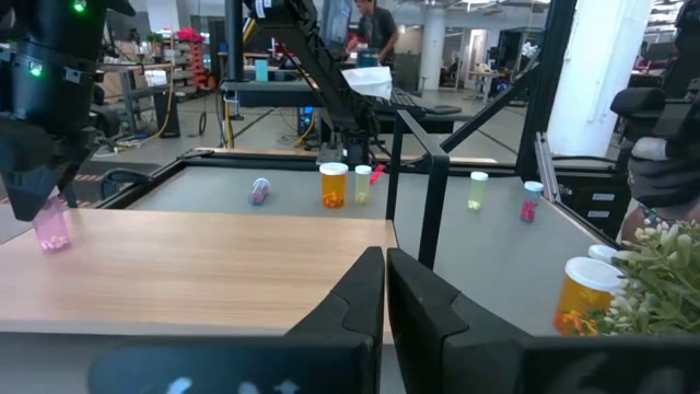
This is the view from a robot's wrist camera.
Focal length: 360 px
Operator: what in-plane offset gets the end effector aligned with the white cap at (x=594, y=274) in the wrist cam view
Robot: right 201 mm; down 111 mm
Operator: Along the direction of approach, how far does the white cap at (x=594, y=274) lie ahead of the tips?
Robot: 172 mm
